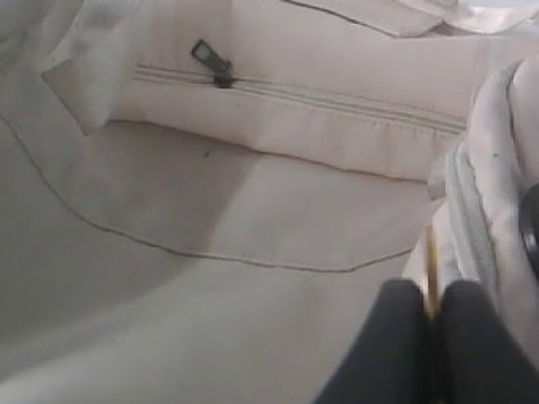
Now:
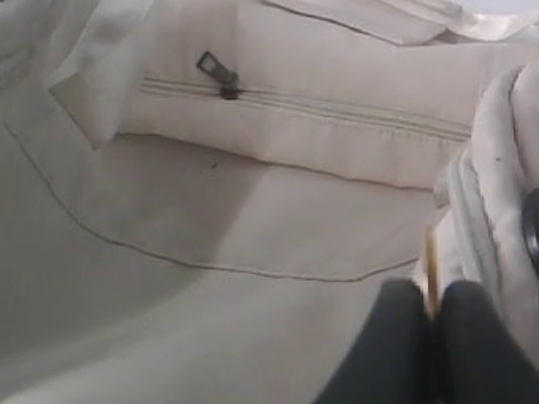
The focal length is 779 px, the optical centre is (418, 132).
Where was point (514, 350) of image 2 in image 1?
on the gripper
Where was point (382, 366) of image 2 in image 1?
on the gripper
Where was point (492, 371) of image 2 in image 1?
on the gripper
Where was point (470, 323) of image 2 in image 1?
on the gripper
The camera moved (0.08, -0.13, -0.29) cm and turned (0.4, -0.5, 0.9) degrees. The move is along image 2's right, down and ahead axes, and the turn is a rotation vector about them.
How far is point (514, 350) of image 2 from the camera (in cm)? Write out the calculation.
Match in image 1: it moves with the camera, so can't triangulate
Depth ≈ 9.2 cm
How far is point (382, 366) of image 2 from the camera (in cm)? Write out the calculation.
Match in image 1: it moves with the camera, so can't triangulate
Depth ≈ 9.1 cm
